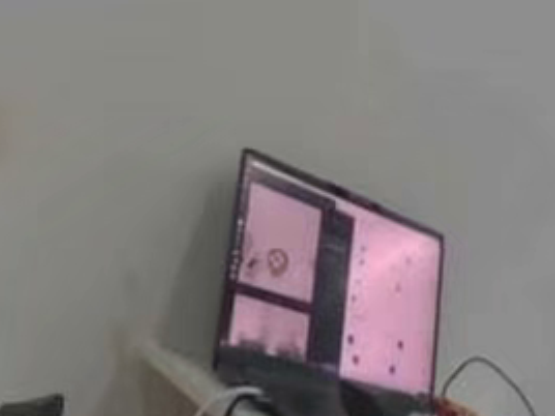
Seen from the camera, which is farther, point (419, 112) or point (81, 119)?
point (419, 112)

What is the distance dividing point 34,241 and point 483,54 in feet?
2.25

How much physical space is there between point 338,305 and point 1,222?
1.348 ft

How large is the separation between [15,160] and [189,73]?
0.22 meters

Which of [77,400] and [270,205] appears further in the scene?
[270,205]

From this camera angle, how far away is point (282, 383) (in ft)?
2.46

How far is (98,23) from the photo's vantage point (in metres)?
0.70

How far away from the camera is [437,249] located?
0.99 metres

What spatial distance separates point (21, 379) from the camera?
2.265ft

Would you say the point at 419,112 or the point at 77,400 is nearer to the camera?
the point at 77,400

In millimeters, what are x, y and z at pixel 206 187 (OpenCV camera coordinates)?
(-85, -24, 796)

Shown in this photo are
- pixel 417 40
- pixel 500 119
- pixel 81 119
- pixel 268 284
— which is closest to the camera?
pixel 81 119

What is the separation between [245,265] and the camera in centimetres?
76.5

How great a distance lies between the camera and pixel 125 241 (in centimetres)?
74.4

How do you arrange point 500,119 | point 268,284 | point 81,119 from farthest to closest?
point 500,119
point 268,284
point 81,119

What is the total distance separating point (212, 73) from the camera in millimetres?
784

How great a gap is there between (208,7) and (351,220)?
318 mm

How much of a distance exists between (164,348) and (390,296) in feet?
1.03

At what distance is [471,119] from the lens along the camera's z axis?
1.03 m

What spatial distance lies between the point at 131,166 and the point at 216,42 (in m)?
0.17

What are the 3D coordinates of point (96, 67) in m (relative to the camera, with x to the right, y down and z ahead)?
(-0.191, -0.148, 0.705)

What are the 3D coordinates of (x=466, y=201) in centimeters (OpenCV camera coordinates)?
(27.0, -0.7, 104.5)

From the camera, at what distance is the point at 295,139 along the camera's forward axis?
2.825 feet
